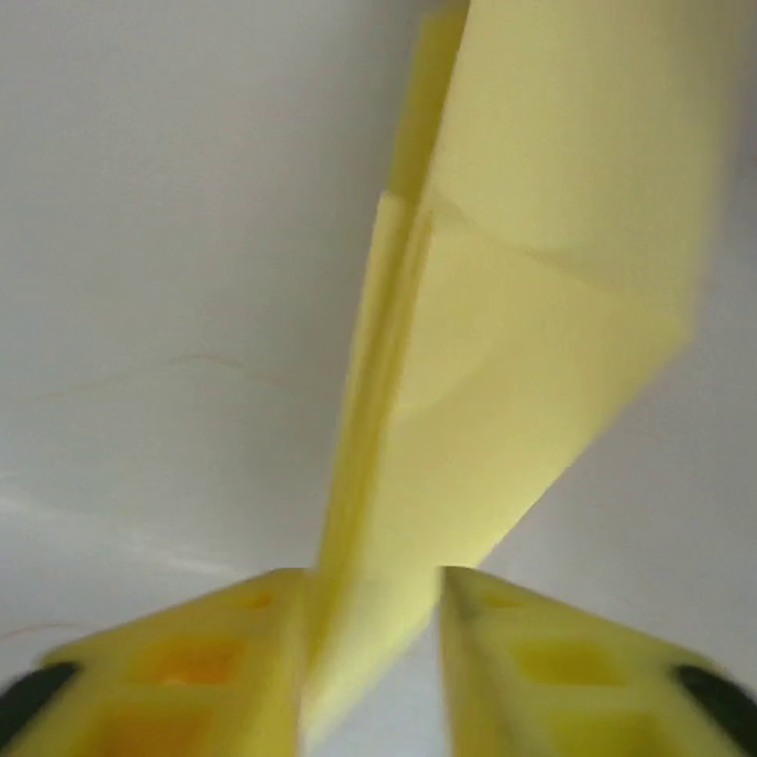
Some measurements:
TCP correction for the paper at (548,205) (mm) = right 45, then up 40
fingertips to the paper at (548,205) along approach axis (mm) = 96
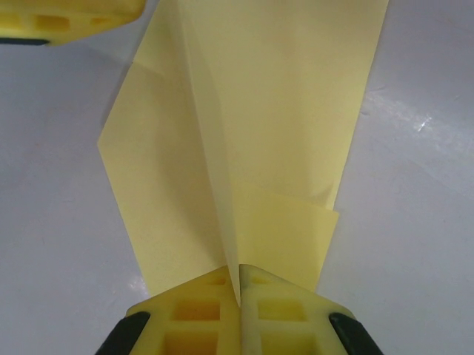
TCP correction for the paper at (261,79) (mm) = right 8, then up 55
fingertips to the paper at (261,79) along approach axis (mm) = 50
